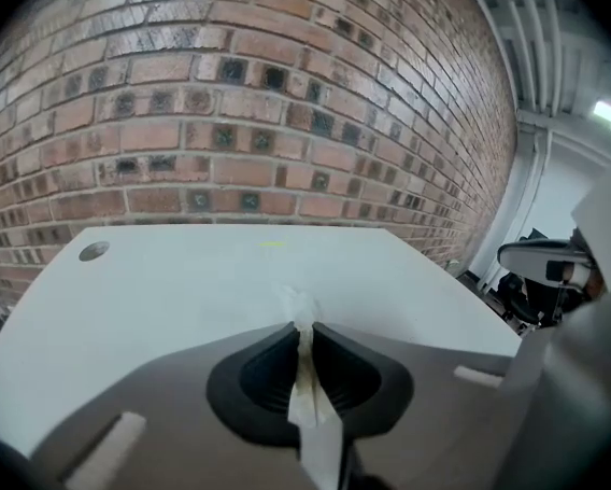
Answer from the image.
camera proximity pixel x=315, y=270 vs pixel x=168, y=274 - Pixel x=168, y=274
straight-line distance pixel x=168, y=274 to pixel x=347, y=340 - 21.6 cm
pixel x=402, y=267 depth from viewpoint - 31.1 cm
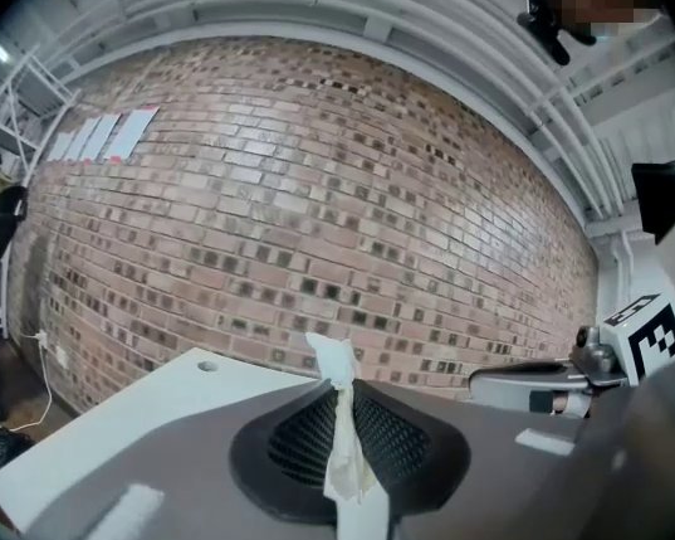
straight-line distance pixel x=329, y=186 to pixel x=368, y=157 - 20.7 cm
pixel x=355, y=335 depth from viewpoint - 59.4 cm
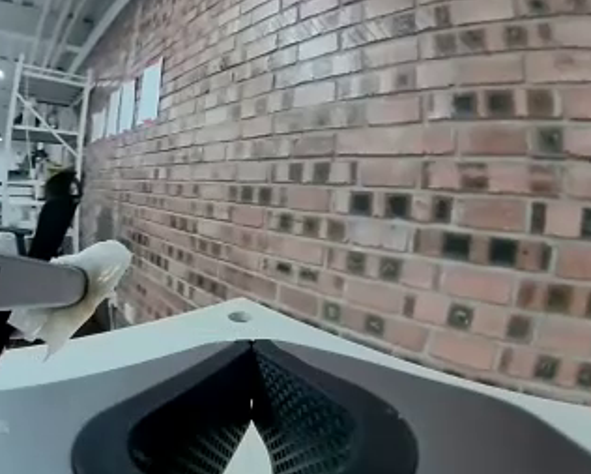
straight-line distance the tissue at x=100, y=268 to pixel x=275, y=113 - 61.7 cm
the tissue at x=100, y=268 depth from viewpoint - 16.2 cm
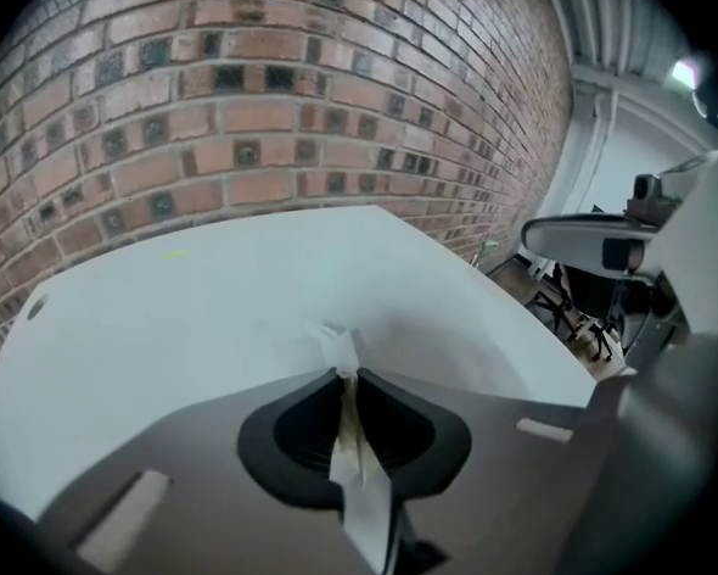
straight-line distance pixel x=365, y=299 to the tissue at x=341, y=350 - 5.9 cm
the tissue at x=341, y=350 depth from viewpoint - 14.3 cm
